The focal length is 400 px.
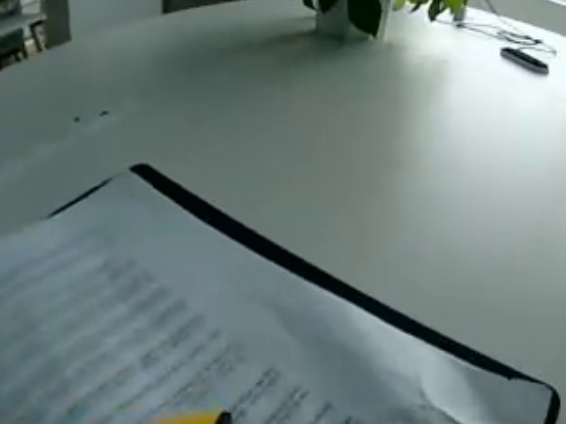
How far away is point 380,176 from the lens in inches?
11.27

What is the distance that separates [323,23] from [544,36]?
36.97 inches

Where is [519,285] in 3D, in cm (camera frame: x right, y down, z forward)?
(13.2, 4.2, 19.3)

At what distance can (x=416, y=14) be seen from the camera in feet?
3.349

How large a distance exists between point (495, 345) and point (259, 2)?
115.5cm

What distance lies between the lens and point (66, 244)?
0.222 metres

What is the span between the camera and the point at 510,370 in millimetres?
150

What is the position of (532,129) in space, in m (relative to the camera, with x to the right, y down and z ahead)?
(0.272, -0.098, 0.373)

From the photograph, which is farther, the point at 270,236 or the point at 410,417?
the point at 270,236

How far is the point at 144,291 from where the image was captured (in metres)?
0.192

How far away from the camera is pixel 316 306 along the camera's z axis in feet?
0.588

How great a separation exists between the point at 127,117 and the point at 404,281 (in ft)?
1.075

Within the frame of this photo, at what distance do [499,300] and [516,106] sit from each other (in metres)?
0.350

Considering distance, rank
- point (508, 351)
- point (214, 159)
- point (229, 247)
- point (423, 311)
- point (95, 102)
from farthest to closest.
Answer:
point (95, 102) > point (214, 159) > point (229, 247) > point (423, 311) > point (508, 351)

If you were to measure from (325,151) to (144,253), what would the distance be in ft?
0.545

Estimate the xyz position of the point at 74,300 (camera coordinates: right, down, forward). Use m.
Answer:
(-0.112, 0.042, 0.185)

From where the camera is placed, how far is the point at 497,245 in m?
0.220

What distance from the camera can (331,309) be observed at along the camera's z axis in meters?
0.176

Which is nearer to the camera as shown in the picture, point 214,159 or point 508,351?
point 508,351

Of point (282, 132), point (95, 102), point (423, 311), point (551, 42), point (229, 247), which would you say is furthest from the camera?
point (551, 42)

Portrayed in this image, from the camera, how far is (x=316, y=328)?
0.168 metres

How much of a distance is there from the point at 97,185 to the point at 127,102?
6.84 inches
